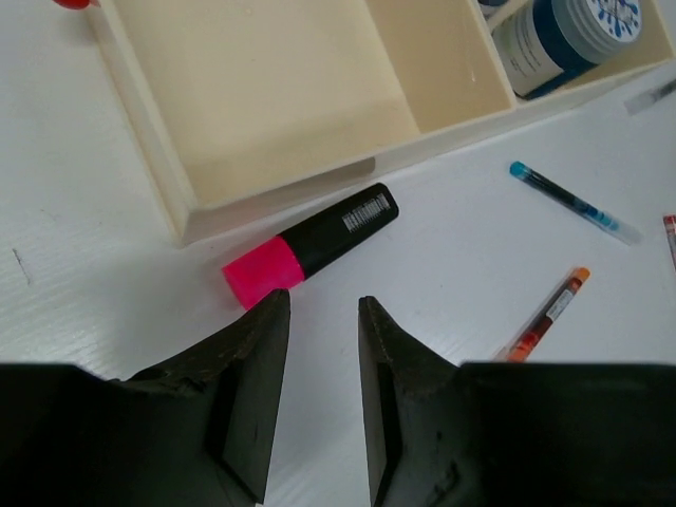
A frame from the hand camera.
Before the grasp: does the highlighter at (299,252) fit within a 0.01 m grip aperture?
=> no
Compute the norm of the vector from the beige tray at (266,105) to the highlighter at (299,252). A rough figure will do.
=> roughly 0.09 m
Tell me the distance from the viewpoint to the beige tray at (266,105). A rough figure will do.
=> roughly 0.23 m
